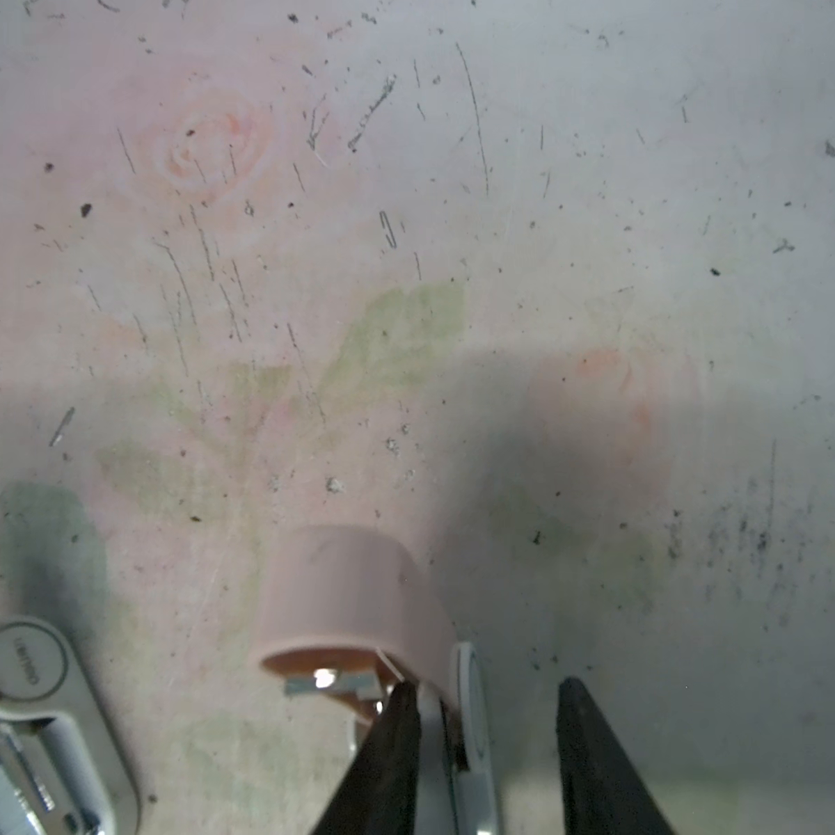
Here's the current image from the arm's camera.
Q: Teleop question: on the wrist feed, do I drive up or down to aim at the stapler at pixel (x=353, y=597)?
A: up
